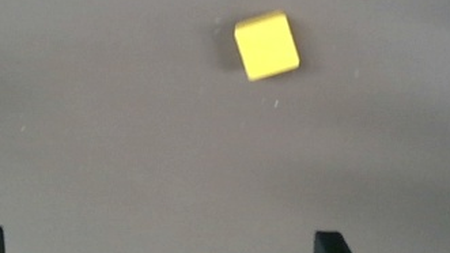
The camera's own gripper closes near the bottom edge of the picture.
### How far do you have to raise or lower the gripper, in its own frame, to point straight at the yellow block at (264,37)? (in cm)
3.5 up

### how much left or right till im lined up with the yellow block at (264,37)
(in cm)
7.5 to the right

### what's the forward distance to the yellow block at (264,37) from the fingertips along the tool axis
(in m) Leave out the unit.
0.335

